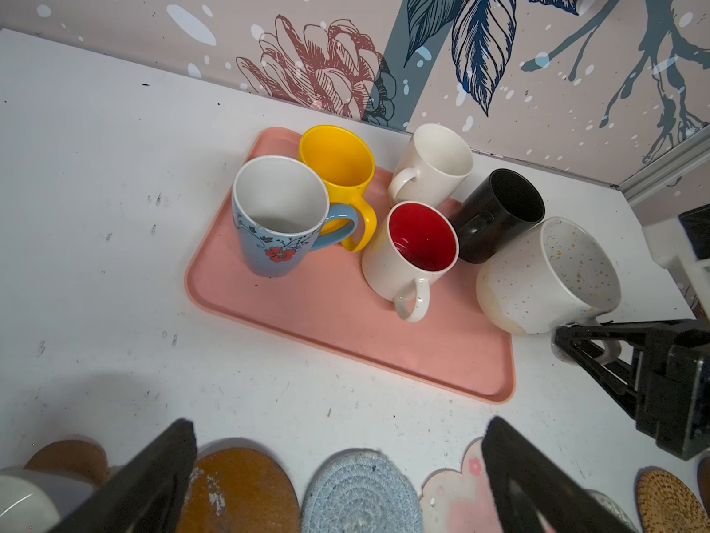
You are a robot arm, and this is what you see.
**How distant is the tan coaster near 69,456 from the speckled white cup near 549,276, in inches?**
Looks like 15.7 in.

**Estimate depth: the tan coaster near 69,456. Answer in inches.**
8.2 in from the camera.

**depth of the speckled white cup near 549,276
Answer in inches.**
Looks like 10.5 in.

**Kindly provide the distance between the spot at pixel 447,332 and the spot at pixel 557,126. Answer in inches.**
Straight line: 19.1 in.

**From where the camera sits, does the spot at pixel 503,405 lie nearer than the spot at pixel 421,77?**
yep

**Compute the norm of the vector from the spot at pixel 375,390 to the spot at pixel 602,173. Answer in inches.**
Around 28.7 in, point to point.

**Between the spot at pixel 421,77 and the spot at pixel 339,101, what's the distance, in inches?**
Around 5.5 in, point to point.

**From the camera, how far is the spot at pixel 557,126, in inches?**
Looks like 23.6 in.

